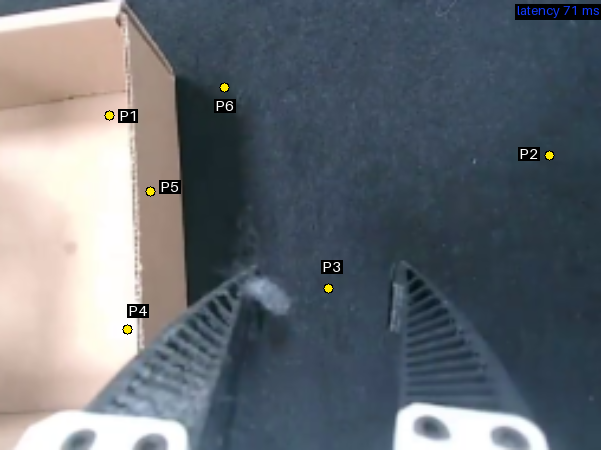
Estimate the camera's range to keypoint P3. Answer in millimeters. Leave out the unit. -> 190
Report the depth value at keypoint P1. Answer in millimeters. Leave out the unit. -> 210
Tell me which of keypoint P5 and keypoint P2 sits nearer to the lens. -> keypoint P5
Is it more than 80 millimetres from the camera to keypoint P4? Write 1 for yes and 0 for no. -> 1
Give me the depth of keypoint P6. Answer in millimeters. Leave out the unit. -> 205
